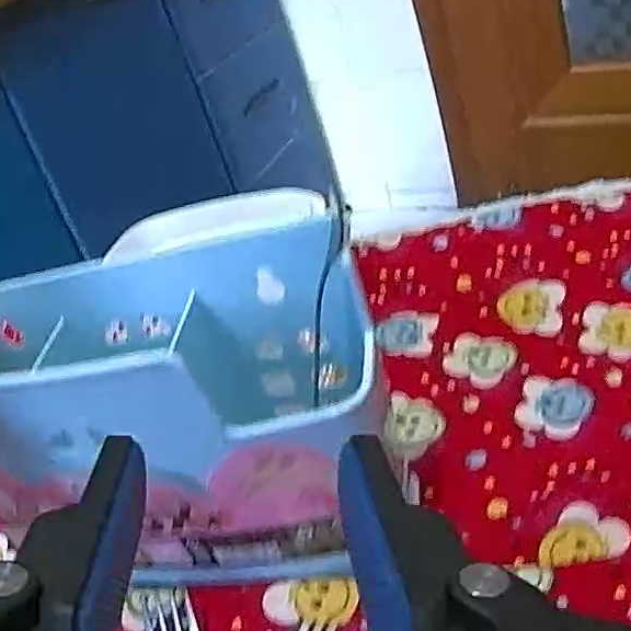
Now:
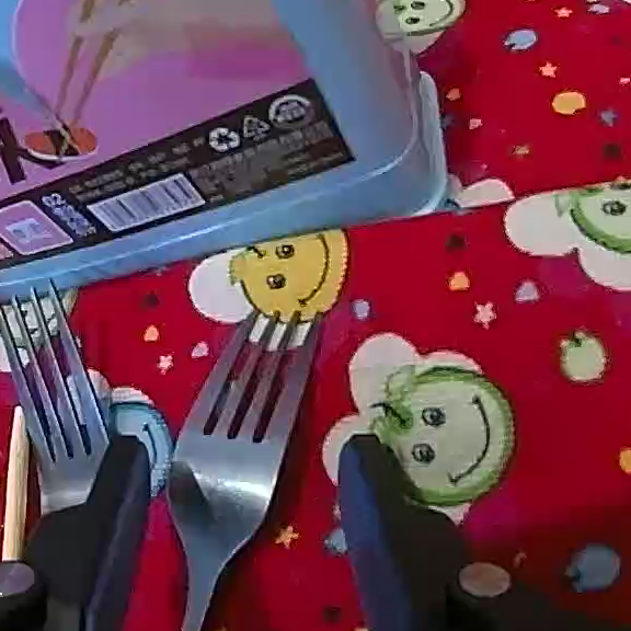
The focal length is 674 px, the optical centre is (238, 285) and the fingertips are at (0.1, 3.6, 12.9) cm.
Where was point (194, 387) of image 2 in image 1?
out of view
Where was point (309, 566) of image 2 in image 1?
out of view
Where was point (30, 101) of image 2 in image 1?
[207, 502]
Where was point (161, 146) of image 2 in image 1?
[269, 530]
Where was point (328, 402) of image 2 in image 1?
out of view
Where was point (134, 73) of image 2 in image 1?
[270, 499]
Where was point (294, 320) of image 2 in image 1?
[324, 627]
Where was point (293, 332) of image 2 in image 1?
out of view
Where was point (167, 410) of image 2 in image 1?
out of view
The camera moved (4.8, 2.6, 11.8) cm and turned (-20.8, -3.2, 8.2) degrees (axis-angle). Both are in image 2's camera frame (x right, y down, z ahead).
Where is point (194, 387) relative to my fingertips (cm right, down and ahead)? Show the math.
Match in image 1: out of view, so can't triangulate
Estimated depth ≈ 14.9 cm
Right of the camera = (x - centre x) * depth / focal length = (194 - 238) * 14.9 / 674 = -1.0 cm
Down from the camera = (y - centre y) * depth / focal length = (387 - 285) * 14.9 / 674 = 2.3 cm
From the fingertips = (right, down, depth) - fingertips = (-1.0, 2.3, 14.9) - (0.1, 3.6, 12.9) = (-1.1, -1.3, 2.0) cm
Is that point where the fingertips would close? no
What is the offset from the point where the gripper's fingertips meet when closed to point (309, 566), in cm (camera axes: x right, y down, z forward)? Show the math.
Match in image 1: out of view, so can't triangulate
Estimated depth ≈ 11.6 cm
Right of the camera ≈ 1.3 cm
Down from the camera ≈ 5.2 cm
From the fingertips = (right, down, depth) - fingertips = (1.3, 5.2, 11.6) - (0.1, 3.6, 12.9) = (1.2, 1.6, -1.3) cm
Is that point where the fingertips would close? maybe
